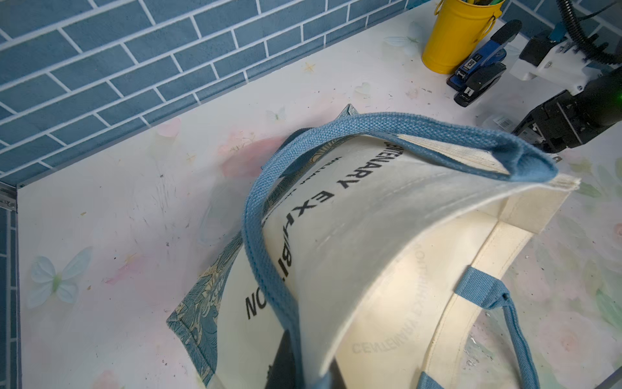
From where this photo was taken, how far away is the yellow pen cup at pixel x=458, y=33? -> 39.9 cm
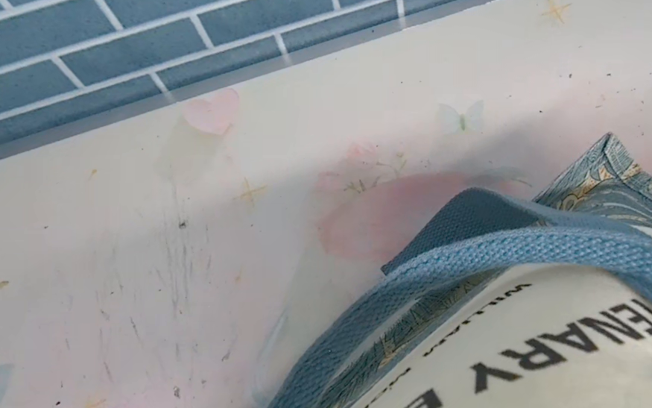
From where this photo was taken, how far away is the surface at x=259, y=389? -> 37.8 cm
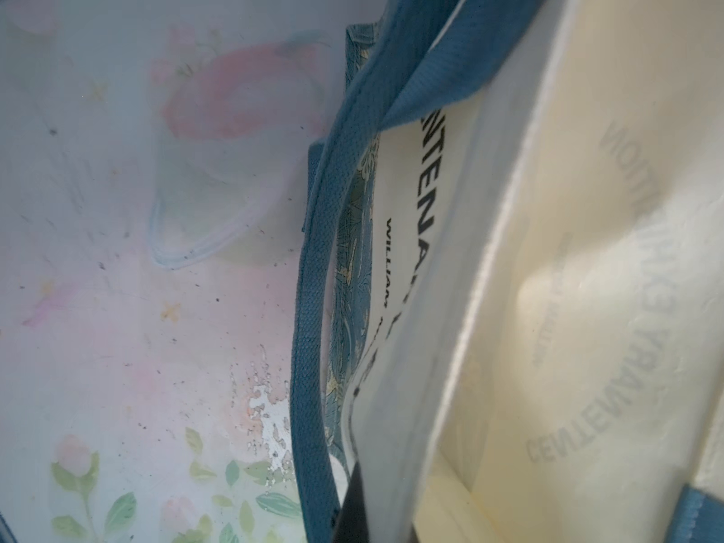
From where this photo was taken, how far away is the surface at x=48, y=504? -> 34.6 cm
